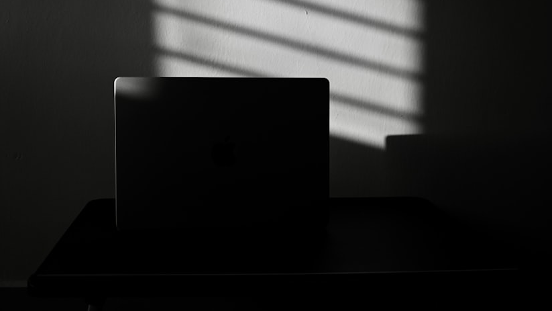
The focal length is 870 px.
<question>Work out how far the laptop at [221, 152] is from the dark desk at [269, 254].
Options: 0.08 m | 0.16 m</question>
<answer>0.16 m</answer>
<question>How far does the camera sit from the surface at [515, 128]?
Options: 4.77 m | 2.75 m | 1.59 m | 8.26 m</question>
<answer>1.59 m</answer>
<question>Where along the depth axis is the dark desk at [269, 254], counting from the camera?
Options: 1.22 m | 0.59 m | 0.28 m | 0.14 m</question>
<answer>1.22 m</answer>
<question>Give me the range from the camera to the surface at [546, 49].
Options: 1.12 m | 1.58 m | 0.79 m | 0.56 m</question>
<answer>1.58 m</answer>
